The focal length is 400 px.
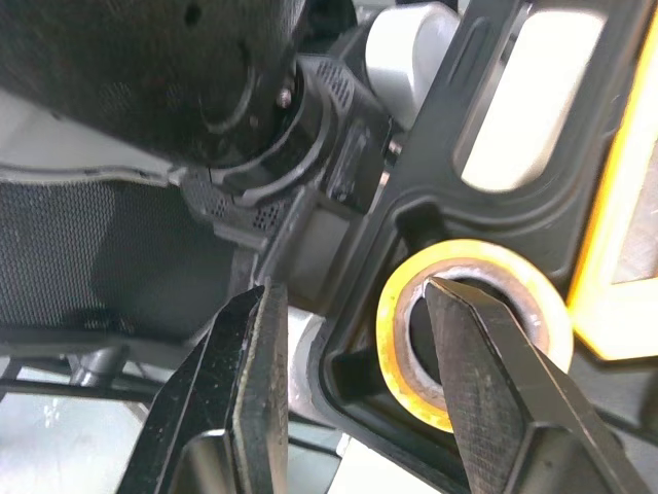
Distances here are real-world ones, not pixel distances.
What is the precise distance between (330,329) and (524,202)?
2.71 inches

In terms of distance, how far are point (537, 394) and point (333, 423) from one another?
0.072 metres

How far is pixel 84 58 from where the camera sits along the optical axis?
0.083 metres

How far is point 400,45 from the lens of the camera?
0.258 metres

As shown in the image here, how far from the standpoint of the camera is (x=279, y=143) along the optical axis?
0.173 meters

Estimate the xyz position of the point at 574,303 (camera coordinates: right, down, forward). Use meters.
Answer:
(0.063, 0.014, 0.104)

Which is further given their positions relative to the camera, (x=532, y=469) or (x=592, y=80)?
(x=592, y=80)

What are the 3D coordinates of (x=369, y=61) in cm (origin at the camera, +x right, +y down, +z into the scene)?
(2.6, -12.5, 26.8)

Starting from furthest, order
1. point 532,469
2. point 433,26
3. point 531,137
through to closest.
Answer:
1. point 433,26
2. point 531,137
3. point 532,469

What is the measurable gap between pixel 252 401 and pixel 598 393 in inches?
3.49

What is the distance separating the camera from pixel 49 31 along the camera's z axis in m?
0.077

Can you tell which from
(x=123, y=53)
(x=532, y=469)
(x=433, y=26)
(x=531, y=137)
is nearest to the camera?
(x=532, y=469)

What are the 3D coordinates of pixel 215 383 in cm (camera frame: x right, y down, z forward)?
(-1.8, 2.1, 6.3)

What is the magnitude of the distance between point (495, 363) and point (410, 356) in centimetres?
4.4

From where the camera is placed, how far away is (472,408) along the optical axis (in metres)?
0.076

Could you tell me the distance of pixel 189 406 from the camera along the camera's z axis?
6.0cm

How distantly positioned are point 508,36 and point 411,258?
3.44 inches

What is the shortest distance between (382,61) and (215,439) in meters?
0.261

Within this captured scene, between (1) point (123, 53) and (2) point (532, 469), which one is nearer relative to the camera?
(2) point (532, 469)

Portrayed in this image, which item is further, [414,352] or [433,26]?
[433,26]

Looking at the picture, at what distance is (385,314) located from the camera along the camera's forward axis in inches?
4.31

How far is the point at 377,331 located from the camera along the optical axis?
110mm

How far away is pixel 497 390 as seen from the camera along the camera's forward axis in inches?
2.59
